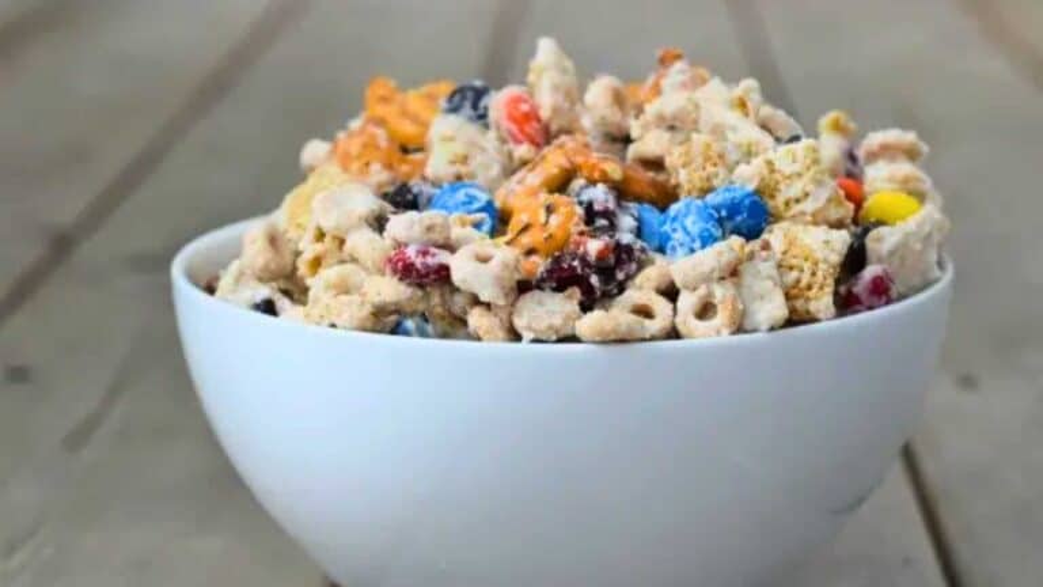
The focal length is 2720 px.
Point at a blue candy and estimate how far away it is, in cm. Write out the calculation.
Pixel: (466, 203)
Opposite edges: (437, 192), (496, 215)
Size in pixels = sqrt((496 - 437)**2 + (215 - 192)**2) = 63 px
True size ~ 1.2 cm
Distance = focal length * true size / size in pixels = 2720 * 1.2 / 63 = 51.8 cm
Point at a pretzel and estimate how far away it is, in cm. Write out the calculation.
Pixel: (583, 167)
Opposite edges: (500, 186), (668, 184)
Size in pixels = sqrt((668 - 500)**2 + (186 - 184)**2) = 168 px
True size ~ 3.4 cm
Distance = focal length * true size / size in pixels = 2720 * 3.4 / 168 = 55.0 cm
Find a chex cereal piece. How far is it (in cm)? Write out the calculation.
Pixel: (797, 185)
Opposite edges: (753, 161), (850, 216)
Size in pixels = sqrt((850 - 753)**2 + (216 - 161)**2) = 112 px
True size ~ 2.2 cm
Distance = focal length * true size / size in pixels = 2720 * 2.2 / 112 = 53.4 cm
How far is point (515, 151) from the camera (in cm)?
56.8
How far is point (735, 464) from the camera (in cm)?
51.6
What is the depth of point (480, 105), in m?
0.583
